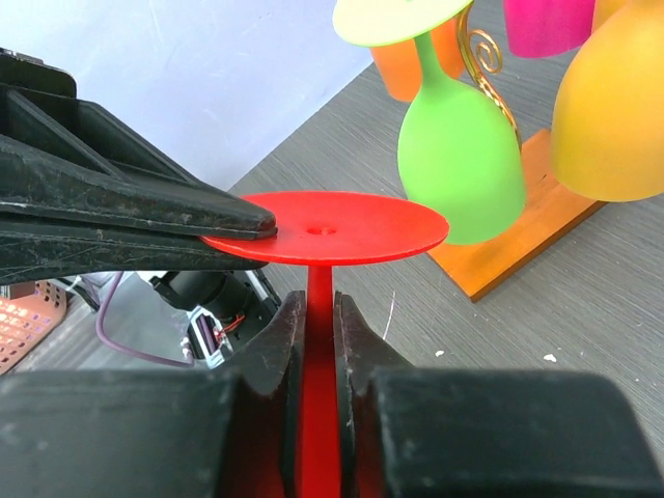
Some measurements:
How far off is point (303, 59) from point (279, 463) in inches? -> 31.8
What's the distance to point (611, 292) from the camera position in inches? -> 15.5
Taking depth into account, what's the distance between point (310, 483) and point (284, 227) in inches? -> 2.8
